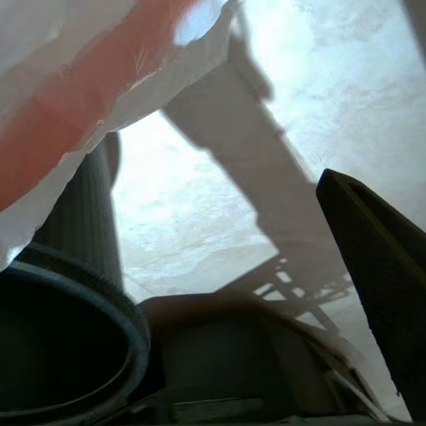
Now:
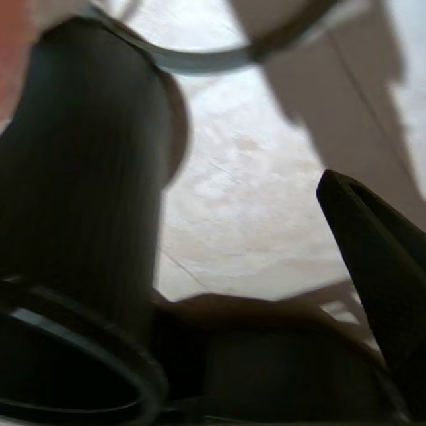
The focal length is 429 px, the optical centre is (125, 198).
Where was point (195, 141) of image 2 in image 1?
[125, 153]
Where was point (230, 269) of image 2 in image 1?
[171, 268]
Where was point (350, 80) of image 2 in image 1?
[242, 83]
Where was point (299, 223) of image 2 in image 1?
[222, 214]
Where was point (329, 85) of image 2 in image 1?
[227, 89]
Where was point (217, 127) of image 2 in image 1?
[142, 135]
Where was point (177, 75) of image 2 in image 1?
hidden
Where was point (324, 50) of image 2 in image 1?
[219, 60]
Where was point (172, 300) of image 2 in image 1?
hidden
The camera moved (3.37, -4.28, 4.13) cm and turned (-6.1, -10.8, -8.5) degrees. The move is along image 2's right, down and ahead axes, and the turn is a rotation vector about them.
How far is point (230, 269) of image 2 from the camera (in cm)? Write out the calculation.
In image 1: (171, 268)
Lens distortion: small
Corrected for the turn = (171, 268) rotated by (6.1, 10.8, 8.5) degrees = (246, 236)
Parallax in y = 236 - 269 = -33 px
Pixels from centre = 236 - 198 = 38 px
Depth = (focal length * move down - pixels from centre * move ahead) / parallax = (429 * (-4.28) - 38 * 4.13) / (-33) = (-1836.12 - 156.94) / (-33) = -1993.06 / (-33) = 60.4 cm
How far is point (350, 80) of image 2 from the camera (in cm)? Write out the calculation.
In image 1: (242, 83)
Lens distortion: small
Corrected for the turn = (242, 83) rotated by (6.1, 10.8, 8.5) degrees = (362, 49)
Parallax in y = 49 - 80 = -31 px
Pixels from centre = 49 - 198 = -149 px
Depth = (focal length * move down - pixels from centre * move ahead) / parallax = (429 * (-4.28) - (-149) * 4.13) / (-31) = (-1836.12 - (-615.37)) / (-31) = -1220.75 / (-31) = 39.4 cm
